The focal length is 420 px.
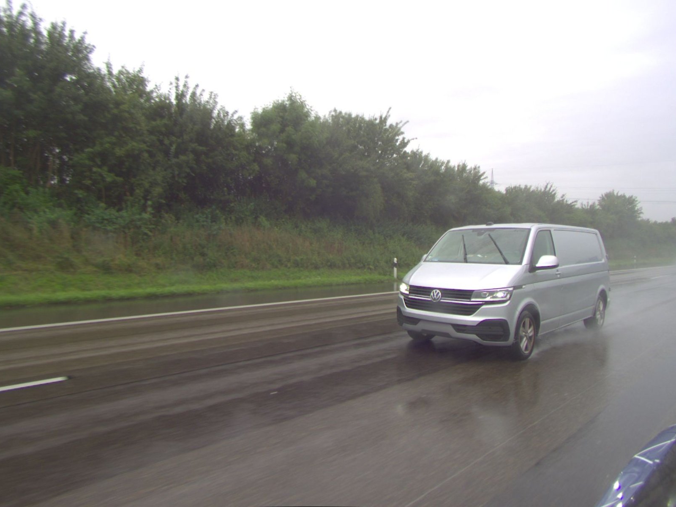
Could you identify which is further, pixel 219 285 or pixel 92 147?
pixel 92 147

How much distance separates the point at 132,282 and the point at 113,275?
0.78 metres

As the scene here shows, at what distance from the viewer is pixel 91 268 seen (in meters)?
14.4

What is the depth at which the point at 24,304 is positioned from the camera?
10.5 metres

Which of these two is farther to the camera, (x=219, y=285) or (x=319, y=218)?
(x=319, y=218)

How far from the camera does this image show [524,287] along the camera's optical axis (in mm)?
5873

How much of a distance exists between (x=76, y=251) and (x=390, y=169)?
2193 centimetres

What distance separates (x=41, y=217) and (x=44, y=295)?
5.09 metres

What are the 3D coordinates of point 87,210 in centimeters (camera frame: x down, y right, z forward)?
(-178, -1068, 1719)

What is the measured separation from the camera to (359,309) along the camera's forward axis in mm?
10073

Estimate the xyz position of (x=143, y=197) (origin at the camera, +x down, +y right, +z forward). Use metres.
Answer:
(-2.50, -9.04, 18.93)

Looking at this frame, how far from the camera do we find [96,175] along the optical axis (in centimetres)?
1608

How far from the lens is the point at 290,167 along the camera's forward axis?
2681 cm

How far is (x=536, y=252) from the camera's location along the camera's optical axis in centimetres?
636

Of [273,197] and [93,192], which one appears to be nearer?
[93,192]

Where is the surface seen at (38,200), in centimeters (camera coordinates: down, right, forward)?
(-197, -1168, 1559)

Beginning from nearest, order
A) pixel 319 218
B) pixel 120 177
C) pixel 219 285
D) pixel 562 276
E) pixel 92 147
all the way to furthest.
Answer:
pixel 562 276
pixel 219 285
pixel 92 147
pixel 120 177
pixel 319 218

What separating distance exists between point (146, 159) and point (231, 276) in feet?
20.1

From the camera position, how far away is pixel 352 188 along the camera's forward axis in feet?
88.5

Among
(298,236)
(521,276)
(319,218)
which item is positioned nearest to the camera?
(521,276)

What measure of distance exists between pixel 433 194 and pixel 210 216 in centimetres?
2020

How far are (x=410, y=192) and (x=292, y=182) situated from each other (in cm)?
932

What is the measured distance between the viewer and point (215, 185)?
21558 millimetres
